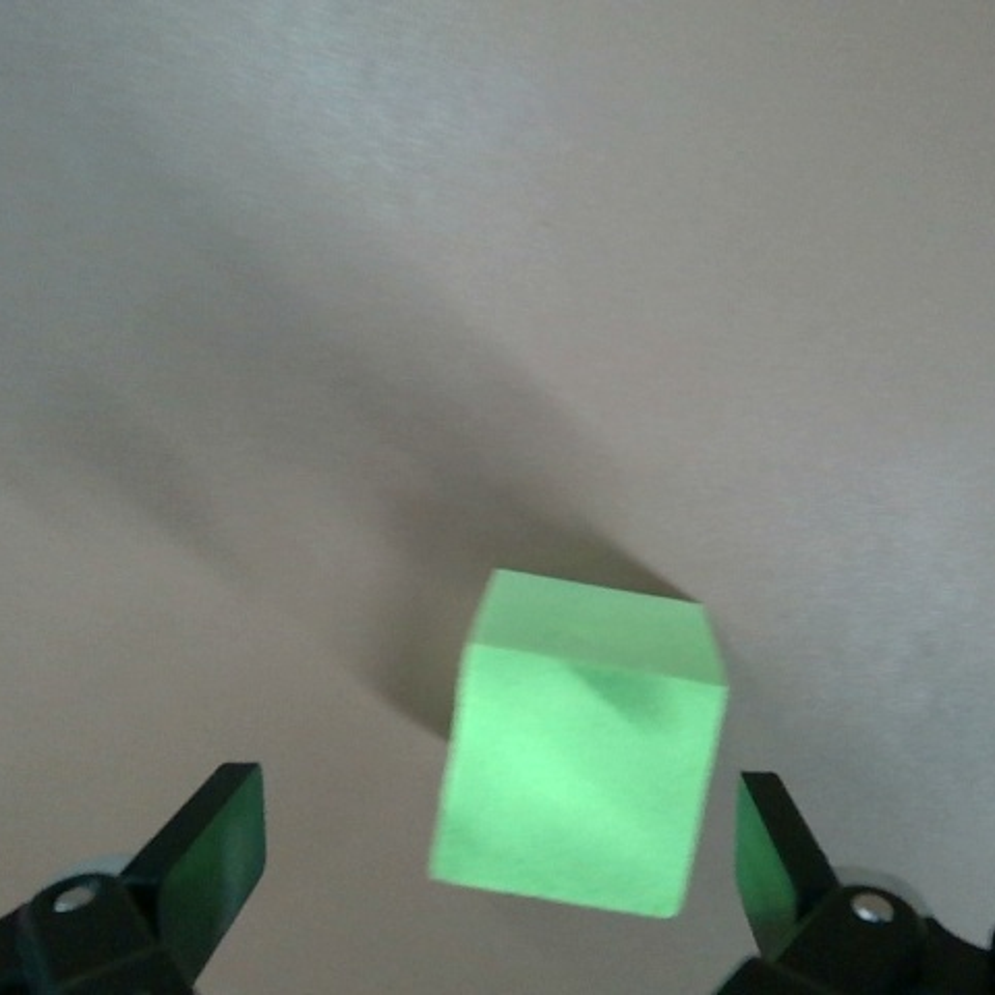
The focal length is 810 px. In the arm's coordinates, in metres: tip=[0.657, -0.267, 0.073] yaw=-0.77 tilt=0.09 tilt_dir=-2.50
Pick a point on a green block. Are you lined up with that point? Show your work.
Green block: pixel (575, 747)
Where the gripper would land: (504, 783)
Error right in the image ≈ 0.016 m
Error up in the image ≈ 0.008 m
Image right, in the arm's axes = (cos(yaw), sin(yaw)) = (cos(-0.77), sin(-0.77)) = (0.718, -0.696)
Image up, in the arm's axes = (-sin(yaw), cos(yaw)) = (0.696, 0.718)
Move = error right · image right + error up · image up = 0.016 · (0.718, -0.696) + 0.008 · (0.696, 0.718) = (0.017, -0.005) m
Goal = tip + move = (0.657, -0.267) + (0.017, -0.005) = (0.674, -0.272) m
Distance to move = √(0.017² + (-0.005)²) = 0.018 m
Lined up (within 0.02 m)? 0.018 < 0.02, so yes
